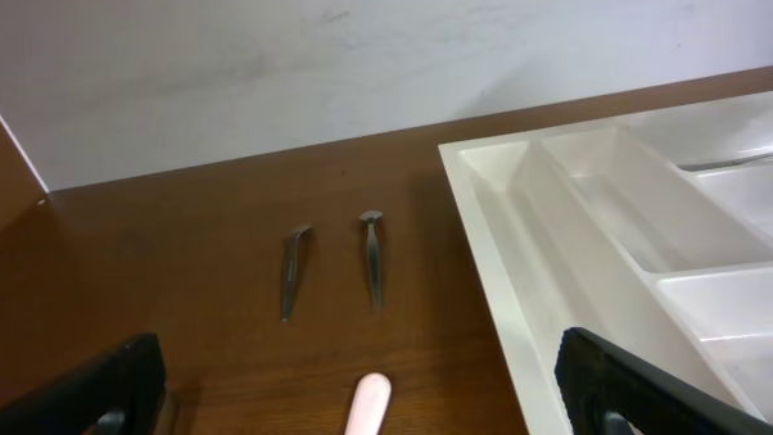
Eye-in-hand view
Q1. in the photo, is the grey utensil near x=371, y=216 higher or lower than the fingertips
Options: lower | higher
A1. higher

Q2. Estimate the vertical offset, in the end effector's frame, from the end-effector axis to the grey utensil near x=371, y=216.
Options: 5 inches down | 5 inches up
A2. 5 inches down

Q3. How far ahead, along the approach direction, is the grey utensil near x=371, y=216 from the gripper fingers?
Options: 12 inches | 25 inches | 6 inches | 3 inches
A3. 12 inches

